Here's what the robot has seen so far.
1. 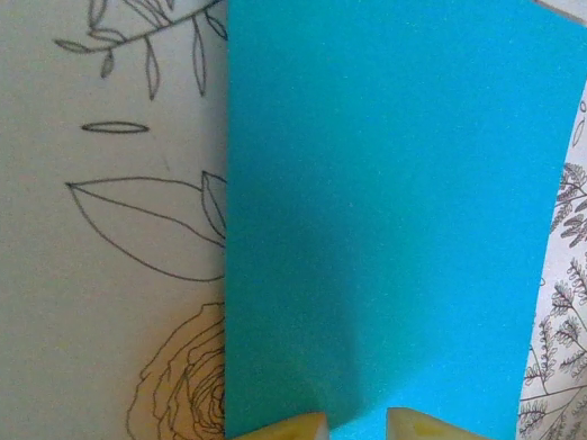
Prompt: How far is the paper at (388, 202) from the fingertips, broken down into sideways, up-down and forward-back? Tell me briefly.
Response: Looks like 0.3in to the right, 1.8in up and 0.6in forward.

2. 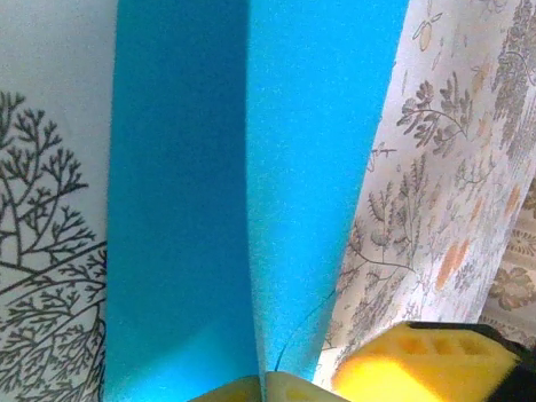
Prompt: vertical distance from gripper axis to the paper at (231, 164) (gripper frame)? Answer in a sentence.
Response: Shift 1.9in up to line up.

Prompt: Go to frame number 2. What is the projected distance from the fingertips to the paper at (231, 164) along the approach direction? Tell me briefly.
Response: Around 0.3in forward.

